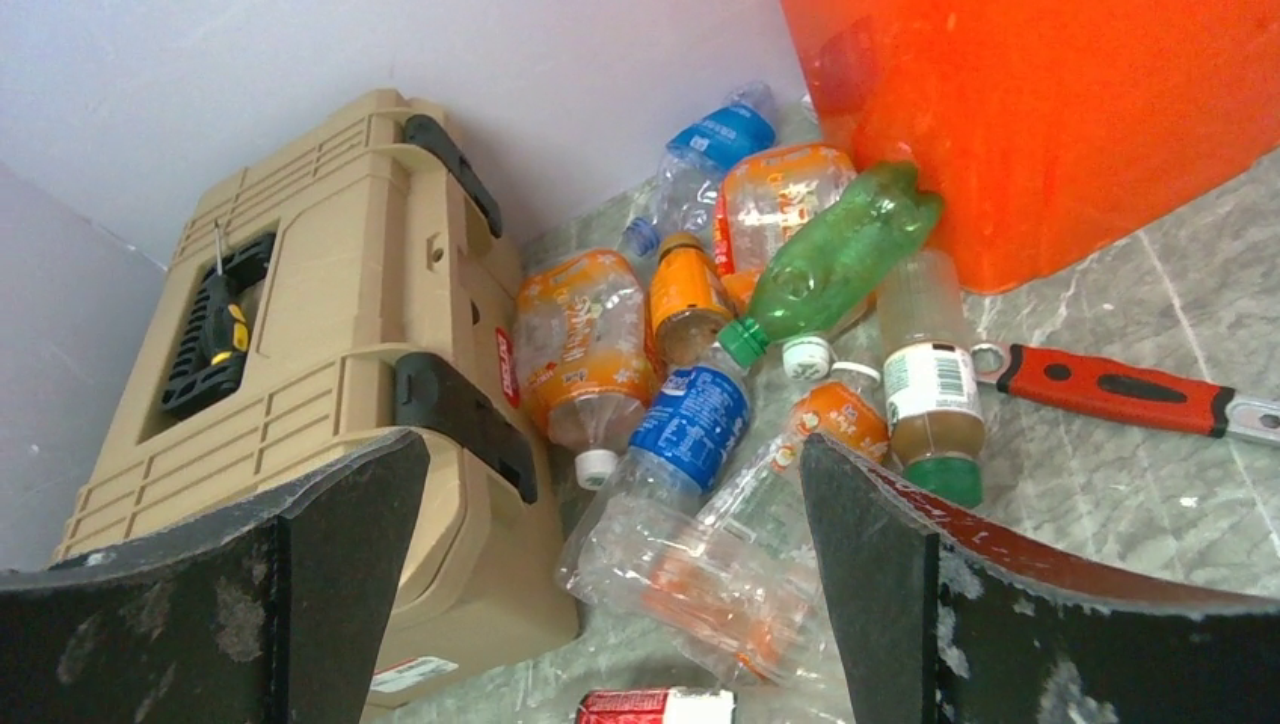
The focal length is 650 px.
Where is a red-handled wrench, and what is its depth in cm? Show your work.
Position in the image: (1090, 385)
Endpoints: (1120, 421), (1133, 366)
Apparent size = √((1133 - 1120)² + (421 - 366)²) = 57 px
True size ≈ 3.3 cm
Depth = focal length × true size / apparent size = 650 × 3.3 / 57 = 37.6 cm
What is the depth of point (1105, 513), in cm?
34.8
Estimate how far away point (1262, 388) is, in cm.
35.1
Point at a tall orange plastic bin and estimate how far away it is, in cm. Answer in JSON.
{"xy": [1078, 112], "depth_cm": 33.2}
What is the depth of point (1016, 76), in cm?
30.4
